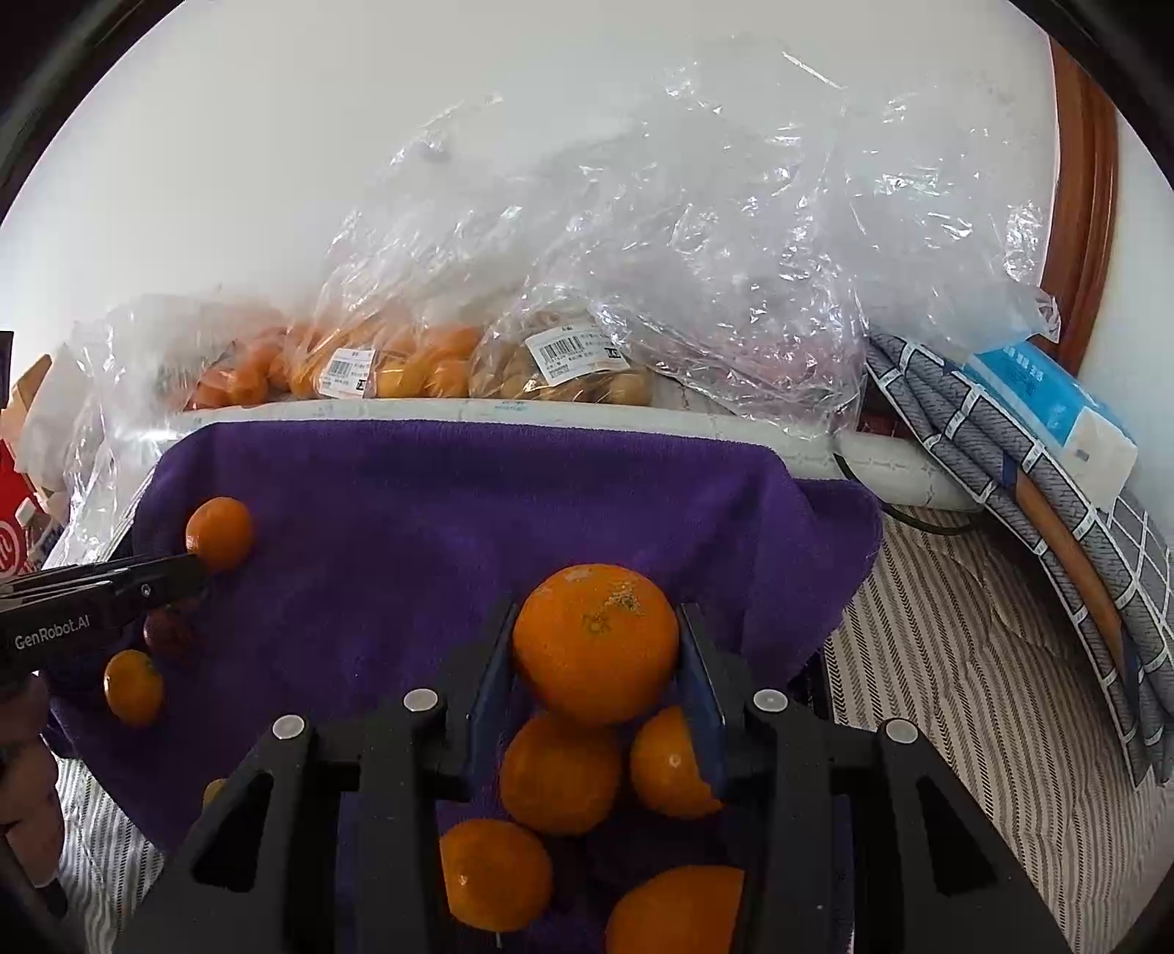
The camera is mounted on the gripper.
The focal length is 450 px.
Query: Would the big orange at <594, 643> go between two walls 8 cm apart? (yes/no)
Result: yes
